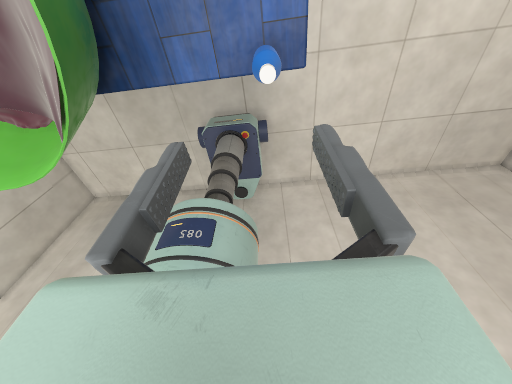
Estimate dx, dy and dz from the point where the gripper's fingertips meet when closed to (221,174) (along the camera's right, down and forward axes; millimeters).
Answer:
(-150, -48, 781)

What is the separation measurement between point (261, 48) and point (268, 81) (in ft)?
0.454

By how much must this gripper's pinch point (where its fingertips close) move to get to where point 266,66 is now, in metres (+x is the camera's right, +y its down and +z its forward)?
(0.024, -0.203, 0.248)

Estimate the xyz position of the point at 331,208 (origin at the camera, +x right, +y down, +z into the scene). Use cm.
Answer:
(53.2, 11.6, 143.4)

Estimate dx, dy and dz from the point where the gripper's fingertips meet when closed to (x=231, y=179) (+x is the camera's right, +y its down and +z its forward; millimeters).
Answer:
(-106, -26, 790)

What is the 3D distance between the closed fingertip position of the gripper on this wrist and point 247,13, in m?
0.527

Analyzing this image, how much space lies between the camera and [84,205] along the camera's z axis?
5.778 ft

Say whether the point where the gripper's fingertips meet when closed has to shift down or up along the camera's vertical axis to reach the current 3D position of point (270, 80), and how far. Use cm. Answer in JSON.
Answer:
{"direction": "up", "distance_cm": 18.5}

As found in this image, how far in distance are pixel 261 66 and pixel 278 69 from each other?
0.045 meters

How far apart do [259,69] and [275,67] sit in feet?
0.109

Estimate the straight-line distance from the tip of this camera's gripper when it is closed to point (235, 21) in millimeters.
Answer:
527

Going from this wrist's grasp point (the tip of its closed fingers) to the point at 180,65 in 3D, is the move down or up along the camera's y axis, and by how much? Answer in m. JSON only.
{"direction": "up", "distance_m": 0.313}

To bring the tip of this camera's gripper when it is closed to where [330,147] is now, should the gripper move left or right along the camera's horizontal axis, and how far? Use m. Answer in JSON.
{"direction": "right", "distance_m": 0.042}

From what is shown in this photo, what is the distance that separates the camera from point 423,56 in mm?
1144

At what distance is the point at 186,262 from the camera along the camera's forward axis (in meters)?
0.457

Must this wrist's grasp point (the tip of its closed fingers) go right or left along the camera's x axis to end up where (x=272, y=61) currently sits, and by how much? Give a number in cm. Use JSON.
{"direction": "right", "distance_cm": 3.8}

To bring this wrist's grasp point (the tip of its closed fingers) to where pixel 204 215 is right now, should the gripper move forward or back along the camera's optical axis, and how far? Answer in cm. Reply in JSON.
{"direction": "forward", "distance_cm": 43.7}

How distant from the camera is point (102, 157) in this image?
1.599m

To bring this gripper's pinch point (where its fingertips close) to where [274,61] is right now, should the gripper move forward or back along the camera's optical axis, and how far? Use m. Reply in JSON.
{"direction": "forward", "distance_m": 0.287}

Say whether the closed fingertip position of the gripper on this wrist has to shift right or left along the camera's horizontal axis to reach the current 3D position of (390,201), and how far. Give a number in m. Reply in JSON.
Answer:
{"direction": "right", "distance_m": 0.051}
